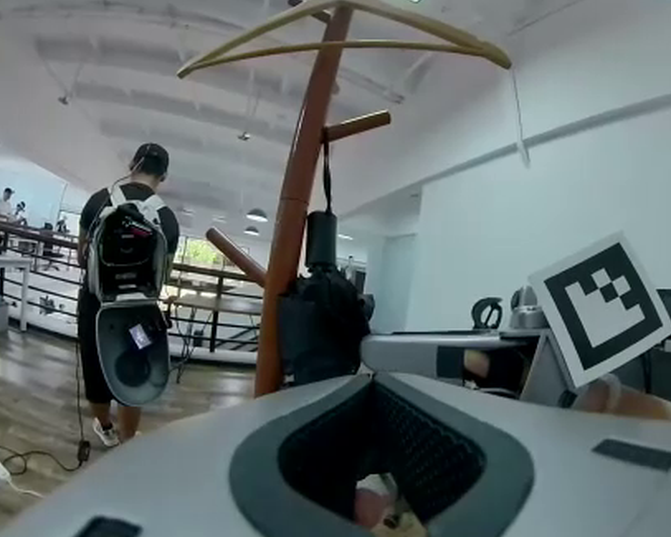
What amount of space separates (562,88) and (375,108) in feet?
8.10

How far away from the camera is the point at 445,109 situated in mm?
1865

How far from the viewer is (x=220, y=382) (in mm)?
2236

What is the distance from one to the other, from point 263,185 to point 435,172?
3664mm

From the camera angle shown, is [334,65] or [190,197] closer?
[334,65]

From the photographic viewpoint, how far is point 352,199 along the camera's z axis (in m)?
3.41

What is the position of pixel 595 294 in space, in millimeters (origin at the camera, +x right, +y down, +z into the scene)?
(129, 15, 86)

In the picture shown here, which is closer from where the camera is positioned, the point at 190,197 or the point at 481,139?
the point at 481,139

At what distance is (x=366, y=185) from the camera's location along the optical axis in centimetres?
312.2

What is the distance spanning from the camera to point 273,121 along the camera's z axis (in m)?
3.46

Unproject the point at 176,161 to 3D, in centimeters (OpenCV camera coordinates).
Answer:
(-301.8, -195.6, 408.1)

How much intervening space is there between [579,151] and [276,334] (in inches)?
65.45

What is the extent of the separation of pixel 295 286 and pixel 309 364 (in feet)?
0.24

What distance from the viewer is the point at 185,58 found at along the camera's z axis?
229.7 centimetres

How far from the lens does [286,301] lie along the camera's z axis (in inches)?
9.15

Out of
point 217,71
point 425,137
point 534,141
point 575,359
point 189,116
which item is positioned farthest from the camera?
point 189,116

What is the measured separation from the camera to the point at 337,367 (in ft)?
0.71
